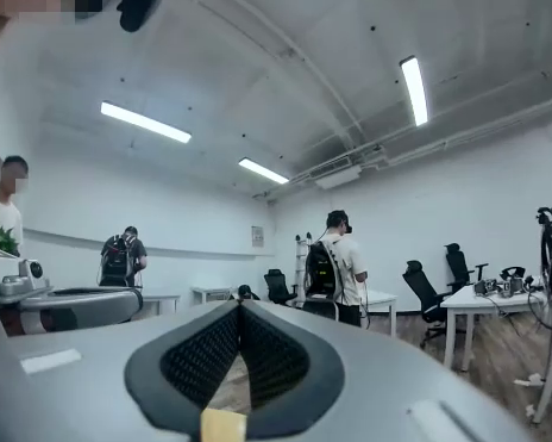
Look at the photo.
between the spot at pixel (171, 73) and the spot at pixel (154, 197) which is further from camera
The spot at pixel (154, 197).
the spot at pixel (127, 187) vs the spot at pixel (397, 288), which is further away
The spot at pixel (397, 288).
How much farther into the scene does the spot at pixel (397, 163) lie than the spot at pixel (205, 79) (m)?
1.07 meters.
